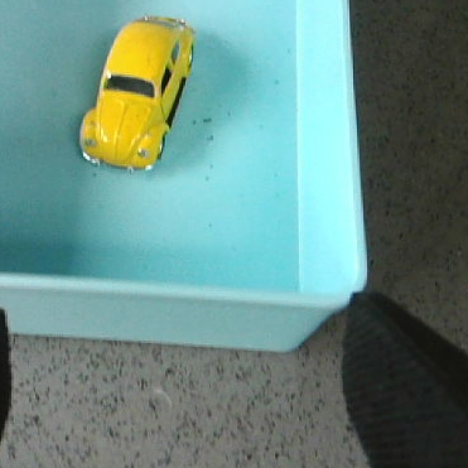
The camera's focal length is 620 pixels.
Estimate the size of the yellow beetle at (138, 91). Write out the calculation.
True size ~ 9.5 cm
Endpoints: (111, 164), (166, 17)
Size in pixels = sqrt((166 - 111)**2 + (164 - 17)**2) = 157 px
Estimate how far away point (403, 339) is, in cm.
9.3
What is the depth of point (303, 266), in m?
0.316
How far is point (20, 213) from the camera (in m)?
0.345
